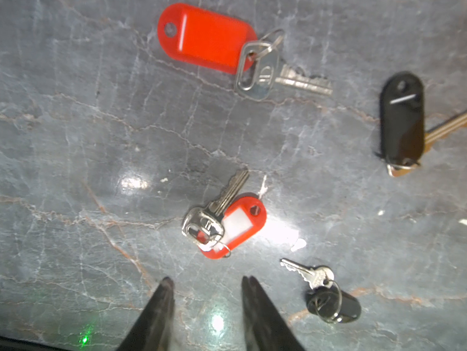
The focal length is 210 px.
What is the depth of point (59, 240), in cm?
12.9
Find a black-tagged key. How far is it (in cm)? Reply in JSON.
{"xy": [402, 93], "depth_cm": 11.1}
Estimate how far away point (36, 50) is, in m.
0.099
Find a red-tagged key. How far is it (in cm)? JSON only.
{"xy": [202, 37], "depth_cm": 9.8}
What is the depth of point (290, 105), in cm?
11.1
